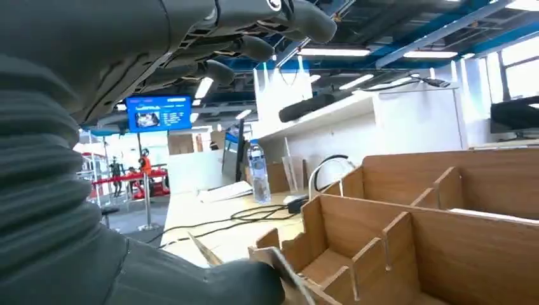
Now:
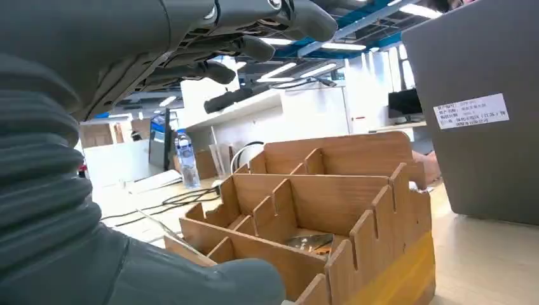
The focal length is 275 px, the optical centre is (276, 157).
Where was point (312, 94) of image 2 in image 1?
[414, 98]
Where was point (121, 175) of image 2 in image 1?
[197, 182]
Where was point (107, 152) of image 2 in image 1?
[187, 159]
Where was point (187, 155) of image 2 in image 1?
[258, 166]
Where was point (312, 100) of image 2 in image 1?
[414, 105]
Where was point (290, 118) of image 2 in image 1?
[385, 128]
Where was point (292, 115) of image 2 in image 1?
[388, 124]
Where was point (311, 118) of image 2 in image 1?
[409, 128]
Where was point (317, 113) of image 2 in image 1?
[417, 122]
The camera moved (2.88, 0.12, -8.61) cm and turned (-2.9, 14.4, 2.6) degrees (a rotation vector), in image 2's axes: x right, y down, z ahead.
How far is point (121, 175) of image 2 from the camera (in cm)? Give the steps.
In image 1: (197, 182)
Lens distortion: small
Without the rotation = (197, 182) rotated by (2.9, -14.4, -2.6) degrees = (116, 176)
Shift in x = 116 − 121 = -5 px, too small to triangulate
Depth by eye ≈ 142.9 cm
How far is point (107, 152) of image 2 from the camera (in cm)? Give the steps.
In image 1: (187, 159)
Lens distortion: small
Without the rotation = (187, 159) rotated by (2.9, -14.4, -2.6) degrees = (102, 151)
Shift in x = 102 − 107 = -5 px, too small to triangulate
Depth by eye ≈ 142.9 cm
